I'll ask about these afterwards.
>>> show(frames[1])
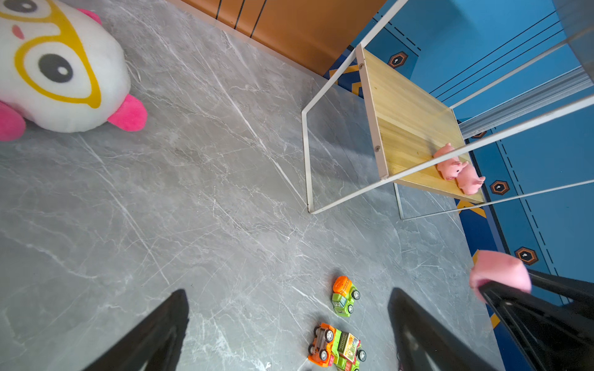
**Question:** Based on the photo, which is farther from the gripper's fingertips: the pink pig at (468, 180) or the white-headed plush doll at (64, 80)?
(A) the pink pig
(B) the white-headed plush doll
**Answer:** A

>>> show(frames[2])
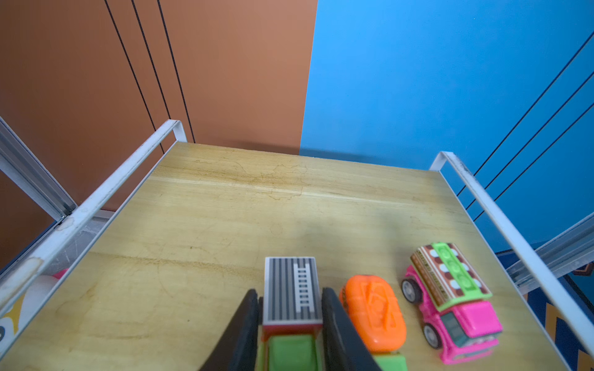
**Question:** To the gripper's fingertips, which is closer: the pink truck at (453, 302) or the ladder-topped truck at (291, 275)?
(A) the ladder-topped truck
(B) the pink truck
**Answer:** A

